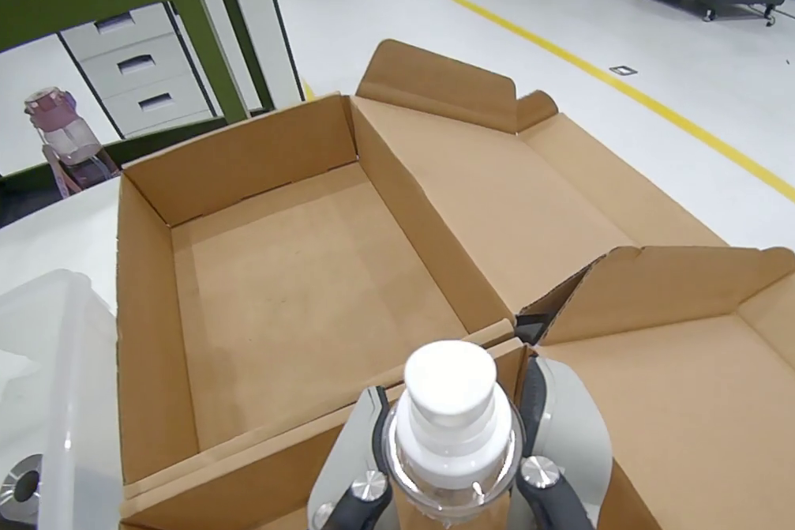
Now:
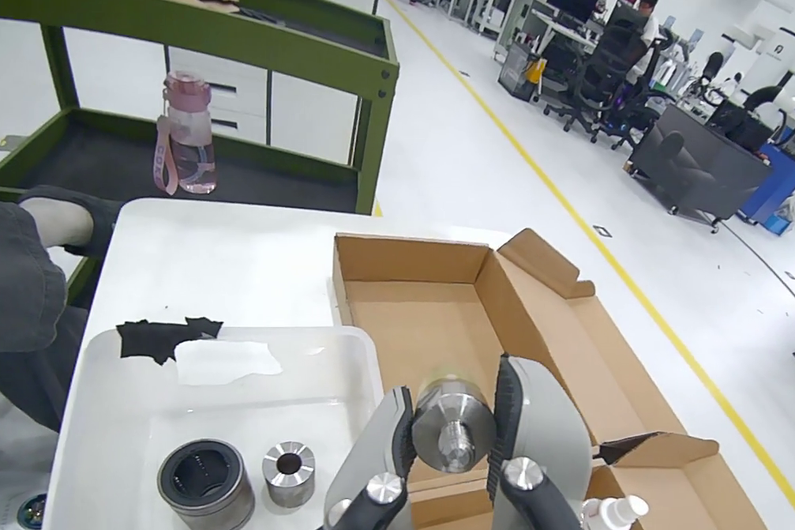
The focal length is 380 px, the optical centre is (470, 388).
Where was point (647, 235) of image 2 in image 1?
[682, 55]
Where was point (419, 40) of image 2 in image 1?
out of view
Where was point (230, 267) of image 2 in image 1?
[62, 264]
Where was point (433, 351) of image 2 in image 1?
[294, 268]
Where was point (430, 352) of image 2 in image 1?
[290, 272]
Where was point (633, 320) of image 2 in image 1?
[686, 162]
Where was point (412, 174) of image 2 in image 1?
hidden
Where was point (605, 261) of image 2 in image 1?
[632, 105]
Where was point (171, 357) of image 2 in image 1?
out of view
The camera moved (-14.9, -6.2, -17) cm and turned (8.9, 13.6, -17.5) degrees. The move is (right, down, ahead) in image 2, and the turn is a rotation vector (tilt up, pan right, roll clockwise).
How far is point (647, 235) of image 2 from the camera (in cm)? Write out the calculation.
Match in image 1: (682, 55)
Lens distortion: too large to triangulate
Depth by eye ≈ 274.1 cm
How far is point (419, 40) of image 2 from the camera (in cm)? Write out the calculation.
Match in image 1: out of view, so can't triangulate
Depth by eye ≈ 385.2 cm
